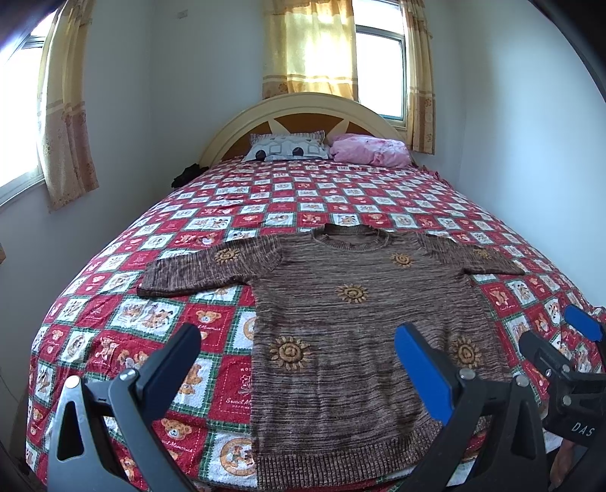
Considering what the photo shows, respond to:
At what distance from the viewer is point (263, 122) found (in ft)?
5.41

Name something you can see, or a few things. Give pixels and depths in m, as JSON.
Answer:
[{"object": "cream headboard", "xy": [303, 110], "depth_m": 1.593}, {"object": "patterned pillow", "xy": [288, 148], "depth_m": 1.515}, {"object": "brown knit sweater", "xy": [352, 326], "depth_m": 0.324}]

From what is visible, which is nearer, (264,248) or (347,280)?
(347,280)

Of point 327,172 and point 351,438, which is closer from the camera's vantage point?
point 351,438

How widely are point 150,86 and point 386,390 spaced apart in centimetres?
253.1

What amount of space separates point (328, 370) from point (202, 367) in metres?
0.17

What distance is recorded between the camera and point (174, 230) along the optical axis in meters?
0.62

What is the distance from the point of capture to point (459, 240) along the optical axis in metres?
0.56

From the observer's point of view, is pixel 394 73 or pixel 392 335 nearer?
pixel 392 335

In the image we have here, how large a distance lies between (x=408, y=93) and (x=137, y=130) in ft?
7.53

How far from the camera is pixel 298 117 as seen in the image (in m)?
1.63

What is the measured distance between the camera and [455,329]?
288 millimetres

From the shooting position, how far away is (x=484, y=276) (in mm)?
392

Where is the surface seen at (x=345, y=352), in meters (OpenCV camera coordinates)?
(0.064, 0.124, 0.285)

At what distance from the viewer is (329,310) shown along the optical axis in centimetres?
35.4

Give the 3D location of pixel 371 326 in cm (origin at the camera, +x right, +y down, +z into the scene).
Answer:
(11.2, 10.0, 32.2)

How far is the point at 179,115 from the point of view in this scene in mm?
1600

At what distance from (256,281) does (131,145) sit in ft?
5.92
